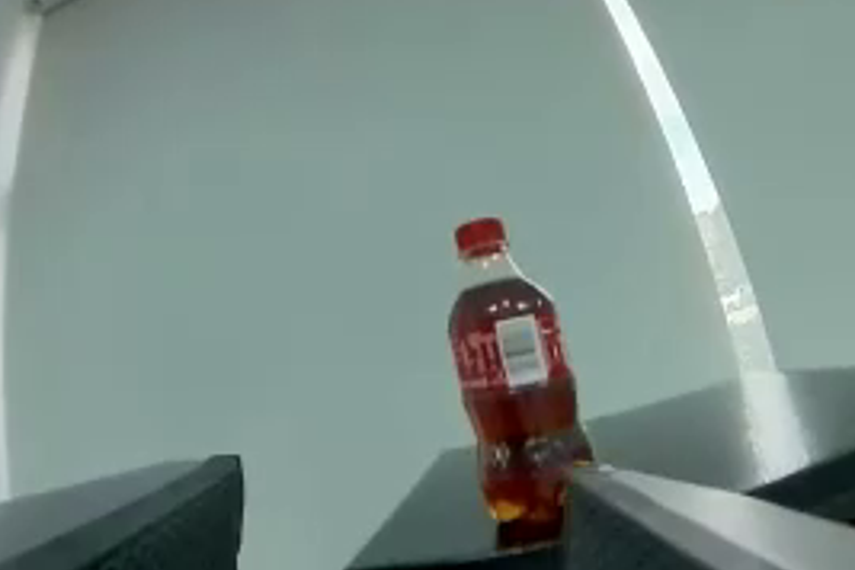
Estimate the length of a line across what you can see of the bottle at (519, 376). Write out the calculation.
Real size ≈ 5.5 cm
Opposite edges: (462, 390), (568, 366)
Size in pixels = √((568 - 462)² + (390 - 366)²) = 109 px
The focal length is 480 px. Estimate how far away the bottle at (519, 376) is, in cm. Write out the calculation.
Distance from the camera = focal length · real size / size in pixels = 480 · 5.5 / 109 = 24.2 cm
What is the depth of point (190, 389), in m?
0.980
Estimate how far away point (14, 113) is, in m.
1.340
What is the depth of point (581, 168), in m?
0.977
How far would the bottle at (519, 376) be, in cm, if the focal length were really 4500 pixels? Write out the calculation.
Distance from the camera = focal length · real size / size in pixels = 4500 · 5.5 / 109 = 227.1 cm
